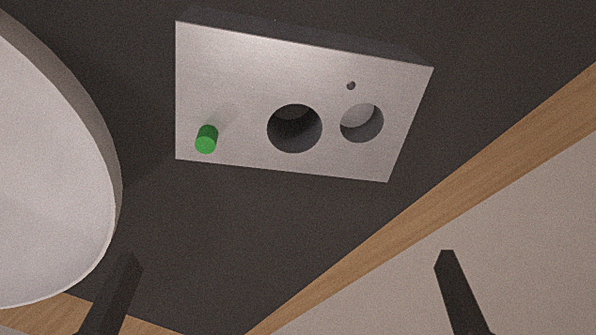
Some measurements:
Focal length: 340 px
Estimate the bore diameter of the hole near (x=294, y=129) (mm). 34 millimetres
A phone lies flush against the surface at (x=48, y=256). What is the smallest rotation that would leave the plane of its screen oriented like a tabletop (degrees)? 52 deg
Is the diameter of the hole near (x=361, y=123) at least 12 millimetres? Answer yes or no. yes
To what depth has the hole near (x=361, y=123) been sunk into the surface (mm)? 22 millimetres
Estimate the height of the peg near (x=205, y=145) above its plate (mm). 14 millimetres
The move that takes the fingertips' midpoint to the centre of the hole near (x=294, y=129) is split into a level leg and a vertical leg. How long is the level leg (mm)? 11 millimetres
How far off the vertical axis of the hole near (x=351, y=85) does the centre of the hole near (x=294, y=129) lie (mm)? 42 millimetres
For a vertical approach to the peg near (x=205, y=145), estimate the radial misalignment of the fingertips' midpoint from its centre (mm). 40 millimetres
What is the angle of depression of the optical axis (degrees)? 56 deg
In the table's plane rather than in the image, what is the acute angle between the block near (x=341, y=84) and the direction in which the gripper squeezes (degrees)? 13 deg
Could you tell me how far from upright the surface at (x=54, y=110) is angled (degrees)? 67 deg
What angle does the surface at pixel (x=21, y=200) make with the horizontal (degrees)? 23 deg
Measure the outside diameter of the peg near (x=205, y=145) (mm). 11 millimetres
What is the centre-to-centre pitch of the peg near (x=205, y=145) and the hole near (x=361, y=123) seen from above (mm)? 92 millimetres
